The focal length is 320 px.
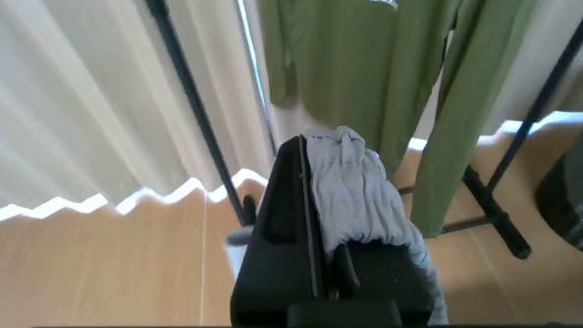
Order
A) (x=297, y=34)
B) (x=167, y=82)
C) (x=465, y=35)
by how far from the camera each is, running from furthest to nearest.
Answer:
(x=167, y=82) → (x=297, y=34) → (x=465, y=35)

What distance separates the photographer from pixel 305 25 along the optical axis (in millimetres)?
587

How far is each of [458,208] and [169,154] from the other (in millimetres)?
956

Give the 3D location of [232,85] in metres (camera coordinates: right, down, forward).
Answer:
(-0.167, -0.220, 0.886)

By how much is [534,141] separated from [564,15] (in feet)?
1.471

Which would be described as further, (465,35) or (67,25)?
(67,25)

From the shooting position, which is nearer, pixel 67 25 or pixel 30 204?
pixel 67 25

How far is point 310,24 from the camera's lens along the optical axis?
0.572 m

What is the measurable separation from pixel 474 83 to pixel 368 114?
195mm

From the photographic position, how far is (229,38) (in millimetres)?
768

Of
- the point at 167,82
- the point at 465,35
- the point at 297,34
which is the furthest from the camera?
the point at 167,82

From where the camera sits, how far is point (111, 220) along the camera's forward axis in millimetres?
1156

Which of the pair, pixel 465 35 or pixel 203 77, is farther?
pixel 203 77

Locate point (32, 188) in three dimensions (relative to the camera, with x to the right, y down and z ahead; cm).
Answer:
(-89.2, 8.3, 107.5)

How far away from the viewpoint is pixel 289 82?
2.521 feet

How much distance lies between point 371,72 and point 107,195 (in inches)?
39.99

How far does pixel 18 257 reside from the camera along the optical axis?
1.104 metres

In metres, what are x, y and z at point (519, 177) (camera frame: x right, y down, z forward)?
(0.754, 0.043, 1.057)

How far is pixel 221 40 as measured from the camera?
782 mm

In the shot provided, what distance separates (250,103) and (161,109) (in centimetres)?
26.5

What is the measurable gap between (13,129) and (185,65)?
2.331 ft

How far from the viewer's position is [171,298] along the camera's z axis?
0.957 meters

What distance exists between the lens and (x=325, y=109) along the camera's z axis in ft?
2.350
